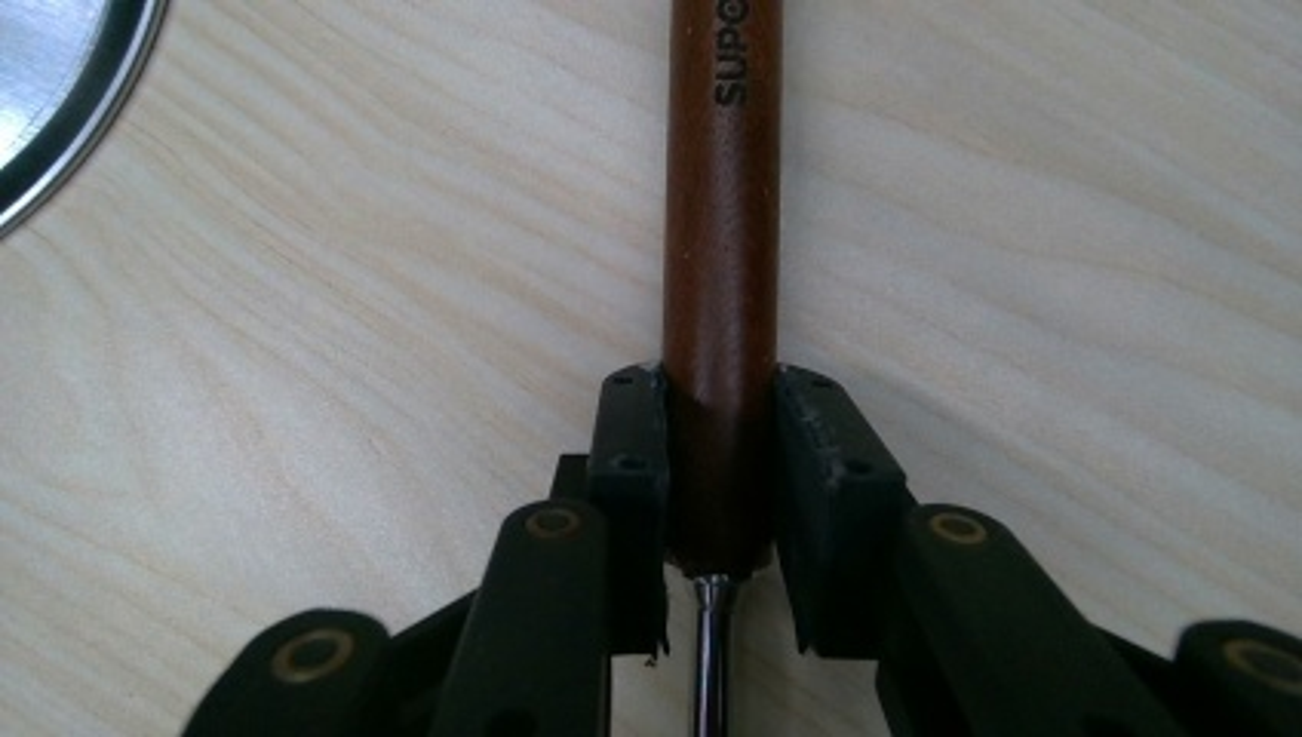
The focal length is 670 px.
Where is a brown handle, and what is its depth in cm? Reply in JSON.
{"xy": [723, 274], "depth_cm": 8.4}
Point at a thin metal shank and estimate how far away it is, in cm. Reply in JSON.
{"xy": [707, 652], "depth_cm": 8.2}
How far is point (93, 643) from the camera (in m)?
0.12
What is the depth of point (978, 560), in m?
0.06
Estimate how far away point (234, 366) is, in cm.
11.7
